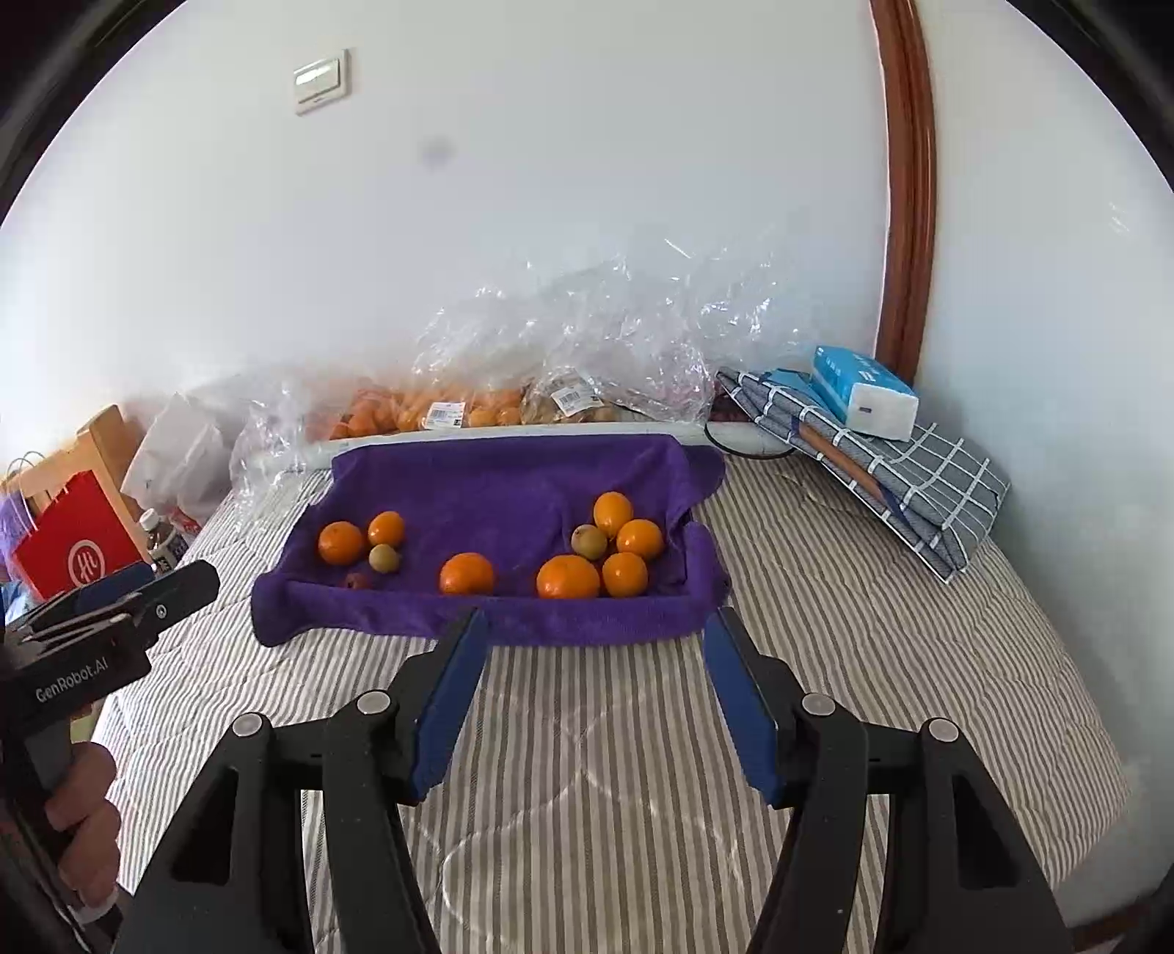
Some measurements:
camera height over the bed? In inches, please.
The camera is at 10.0 in.
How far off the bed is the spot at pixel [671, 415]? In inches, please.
Its height is 1.8 in.
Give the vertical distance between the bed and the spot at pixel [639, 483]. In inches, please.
Its height is 0.6 in.
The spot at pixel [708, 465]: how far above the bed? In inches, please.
It's 0.8 in up.
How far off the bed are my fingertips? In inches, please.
The tips are 5.7 in up.
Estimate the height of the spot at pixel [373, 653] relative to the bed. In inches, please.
Its height is 0.0 in.
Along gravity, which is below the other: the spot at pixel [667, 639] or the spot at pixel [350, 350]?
The spot at pixel [667, 639] is lower.
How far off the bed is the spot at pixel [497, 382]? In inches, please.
Its height is 1.9 in.
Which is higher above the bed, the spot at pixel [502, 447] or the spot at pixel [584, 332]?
It's the spot at pixel [584, 332].
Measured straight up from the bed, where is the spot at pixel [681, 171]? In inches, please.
It's 11.8 in up.
